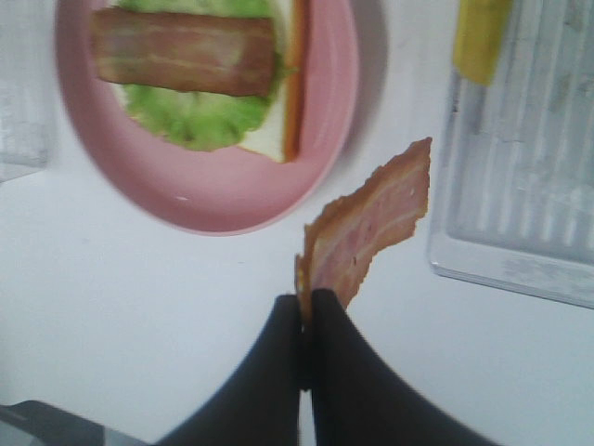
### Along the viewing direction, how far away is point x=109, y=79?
0.293 meters

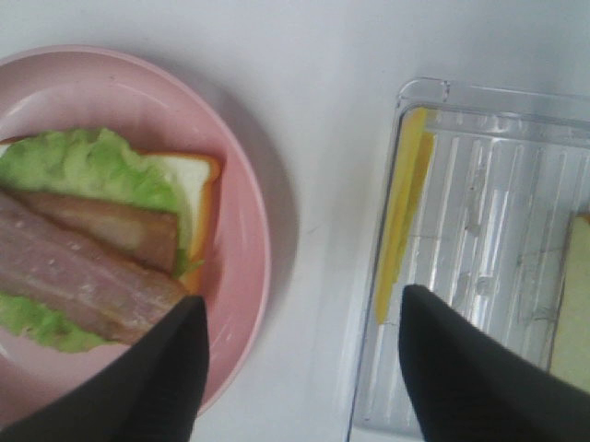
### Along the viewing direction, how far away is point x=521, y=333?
0.260 meters

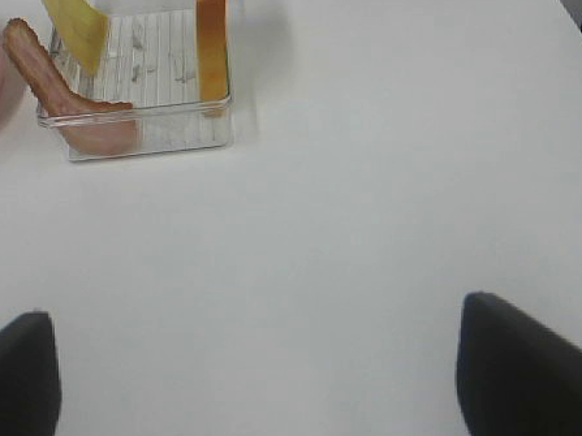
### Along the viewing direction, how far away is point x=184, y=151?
0.462 meters

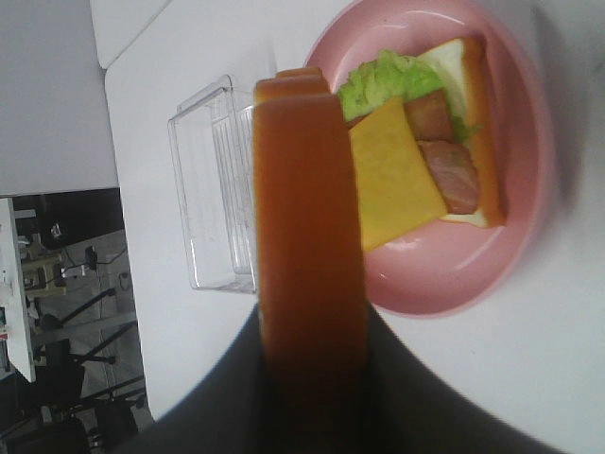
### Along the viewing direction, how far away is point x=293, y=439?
0.085 meters

